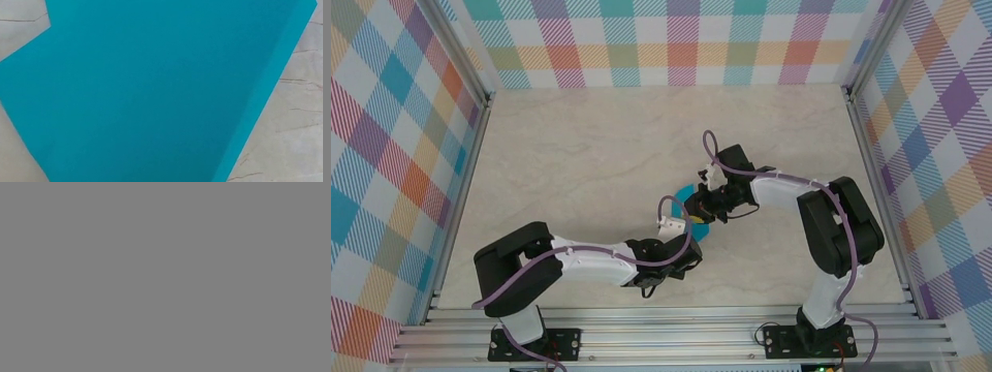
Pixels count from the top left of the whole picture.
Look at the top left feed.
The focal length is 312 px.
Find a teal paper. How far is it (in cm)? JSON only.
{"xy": [160, 91], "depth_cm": 9.9}
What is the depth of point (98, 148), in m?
0.101
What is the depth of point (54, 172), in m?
0.103
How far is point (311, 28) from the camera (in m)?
0.118
